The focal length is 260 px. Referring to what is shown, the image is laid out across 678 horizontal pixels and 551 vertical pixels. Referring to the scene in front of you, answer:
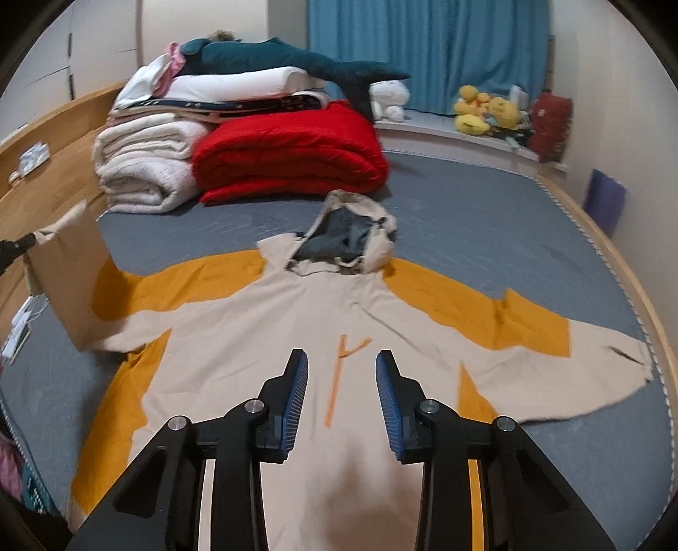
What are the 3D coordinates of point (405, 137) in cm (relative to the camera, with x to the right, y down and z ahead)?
(30.0, -66.6, 101.7)

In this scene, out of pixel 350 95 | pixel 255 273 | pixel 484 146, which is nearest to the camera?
pixel 255 273

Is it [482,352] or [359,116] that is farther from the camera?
[359,116]

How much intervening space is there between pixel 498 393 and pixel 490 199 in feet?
2.330

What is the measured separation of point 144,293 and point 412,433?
0.554m

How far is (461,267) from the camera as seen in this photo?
1.682ft

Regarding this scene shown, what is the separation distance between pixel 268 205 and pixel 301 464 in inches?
26.23

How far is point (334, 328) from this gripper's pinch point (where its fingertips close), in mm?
274

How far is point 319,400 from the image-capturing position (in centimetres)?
31.9

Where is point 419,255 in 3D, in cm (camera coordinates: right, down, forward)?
(17.3, -6.6, 54.3)

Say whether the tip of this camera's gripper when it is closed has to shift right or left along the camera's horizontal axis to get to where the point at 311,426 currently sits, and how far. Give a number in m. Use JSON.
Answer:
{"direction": "left", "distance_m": 0.035}

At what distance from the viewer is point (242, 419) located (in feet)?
0.216

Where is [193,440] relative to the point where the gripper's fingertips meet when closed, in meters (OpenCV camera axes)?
(-0.044, 0.009, -0.071)

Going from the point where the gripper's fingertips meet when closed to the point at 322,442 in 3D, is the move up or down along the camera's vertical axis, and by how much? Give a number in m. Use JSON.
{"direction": "down", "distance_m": 0.153}

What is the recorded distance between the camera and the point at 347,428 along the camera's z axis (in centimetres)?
29.1

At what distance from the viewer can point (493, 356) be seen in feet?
1.127

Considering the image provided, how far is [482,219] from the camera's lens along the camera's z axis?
65.8 cm

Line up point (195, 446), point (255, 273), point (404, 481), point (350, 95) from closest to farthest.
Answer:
1. point (195, 446)
2. point (404, 481)
3. point (255, 273)
4. point (350, 95)

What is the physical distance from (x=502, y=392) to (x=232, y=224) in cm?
71.0

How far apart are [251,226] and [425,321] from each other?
0.489m

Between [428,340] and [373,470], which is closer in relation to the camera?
[373,470]

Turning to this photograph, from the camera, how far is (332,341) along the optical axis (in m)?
0.385

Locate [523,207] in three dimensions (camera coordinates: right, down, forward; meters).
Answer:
(0.659, -0.279, 0.735)

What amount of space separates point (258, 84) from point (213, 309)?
2.078 ft

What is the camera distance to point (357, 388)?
1.093 ft

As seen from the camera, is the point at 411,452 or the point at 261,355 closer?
the point at 411,452

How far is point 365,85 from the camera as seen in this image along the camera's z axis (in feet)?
2.033
